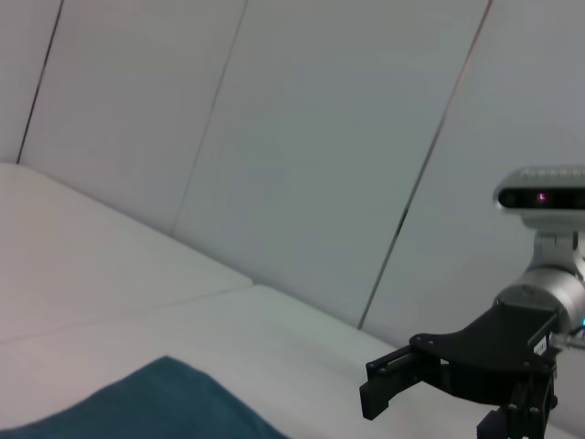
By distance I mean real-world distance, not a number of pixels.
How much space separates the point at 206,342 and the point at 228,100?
47.8 cm

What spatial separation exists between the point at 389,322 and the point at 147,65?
62.5 cm

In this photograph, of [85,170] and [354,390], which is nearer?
[354,390]

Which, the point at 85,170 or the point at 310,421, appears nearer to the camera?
the point at 310,421

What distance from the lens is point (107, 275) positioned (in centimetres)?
72.1

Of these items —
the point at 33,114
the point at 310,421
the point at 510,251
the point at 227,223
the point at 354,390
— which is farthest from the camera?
the point at 33,114

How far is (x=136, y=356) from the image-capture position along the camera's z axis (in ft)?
1.780

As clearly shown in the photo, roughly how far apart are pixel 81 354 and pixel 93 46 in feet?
2.438

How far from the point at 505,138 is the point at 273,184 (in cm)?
36.1

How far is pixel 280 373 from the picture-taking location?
61.4cm

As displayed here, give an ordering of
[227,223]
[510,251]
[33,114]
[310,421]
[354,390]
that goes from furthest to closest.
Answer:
[33,114] > [227,223] > [510,251] > [354,390] > [310,421]

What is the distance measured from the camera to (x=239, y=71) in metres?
0.946

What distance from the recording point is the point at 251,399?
538mm

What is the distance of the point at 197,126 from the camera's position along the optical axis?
983 millimetres

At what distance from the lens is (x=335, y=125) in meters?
0.877

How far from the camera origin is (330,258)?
0.890m

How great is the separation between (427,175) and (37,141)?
774 millimetres

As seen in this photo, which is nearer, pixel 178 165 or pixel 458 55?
pixel 458 55

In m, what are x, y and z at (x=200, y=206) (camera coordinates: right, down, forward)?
(-0.152, -0.030, 0.986)

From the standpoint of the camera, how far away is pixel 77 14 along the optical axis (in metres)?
1.082

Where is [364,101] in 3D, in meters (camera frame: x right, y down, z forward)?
(0.119, -0.186, 0.856)

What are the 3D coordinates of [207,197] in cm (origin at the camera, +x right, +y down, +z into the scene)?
(-14.0, -4.6, 98.0)

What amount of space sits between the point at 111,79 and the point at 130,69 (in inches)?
1.74
